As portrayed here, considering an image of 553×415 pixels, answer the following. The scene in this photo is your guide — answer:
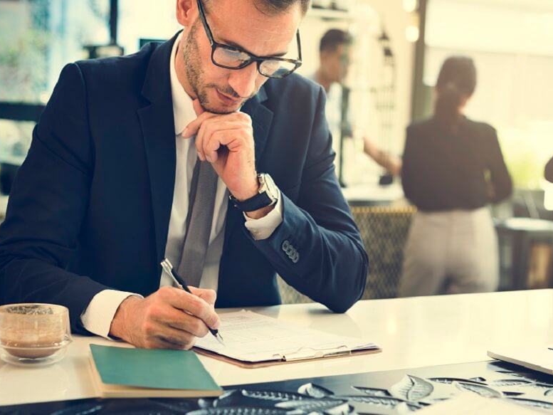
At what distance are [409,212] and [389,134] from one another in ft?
2.25

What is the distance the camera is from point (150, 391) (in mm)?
1159

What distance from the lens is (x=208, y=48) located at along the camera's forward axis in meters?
1.70

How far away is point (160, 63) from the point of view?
1.86 m

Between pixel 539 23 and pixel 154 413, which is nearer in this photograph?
pixel 154 413

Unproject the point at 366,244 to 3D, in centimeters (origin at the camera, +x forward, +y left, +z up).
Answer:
(477, -49, -20)

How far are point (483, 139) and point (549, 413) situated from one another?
9.77 ft

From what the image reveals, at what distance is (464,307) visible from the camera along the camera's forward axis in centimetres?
190

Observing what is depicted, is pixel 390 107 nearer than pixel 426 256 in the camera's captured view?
No

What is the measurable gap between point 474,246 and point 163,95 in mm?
2487

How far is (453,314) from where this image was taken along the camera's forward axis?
71.8 inches

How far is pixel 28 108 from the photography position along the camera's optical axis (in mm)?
4451

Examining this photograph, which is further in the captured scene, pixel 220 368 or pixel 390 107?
pixel 390 107

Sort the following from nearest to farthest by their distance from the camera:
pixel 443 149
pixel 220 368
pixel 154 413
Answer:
pixel 154 413 < pixel 220 368 < pixel 443 149

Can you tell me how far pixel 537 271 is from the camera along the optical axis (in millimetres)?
5499

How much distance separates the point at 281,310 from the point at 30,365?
0.65 meters

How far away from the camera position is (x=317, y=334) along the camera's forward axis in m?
1.53

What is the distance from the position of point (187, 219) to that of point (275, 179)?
8.5 inches

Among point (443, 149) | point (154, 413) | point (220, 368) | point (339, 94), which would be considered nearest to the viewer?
point (154, 413)

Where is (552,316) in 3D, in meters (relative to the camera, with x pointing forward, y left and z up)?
(1.87, -0.59, -0.23)

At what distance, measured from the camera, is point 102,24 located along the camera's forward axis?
4.67 m

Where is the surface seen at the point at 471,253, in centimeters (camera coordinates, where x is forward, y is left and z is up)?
(399, -89, -21)

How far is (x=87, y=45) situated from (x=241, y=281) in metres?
3.07
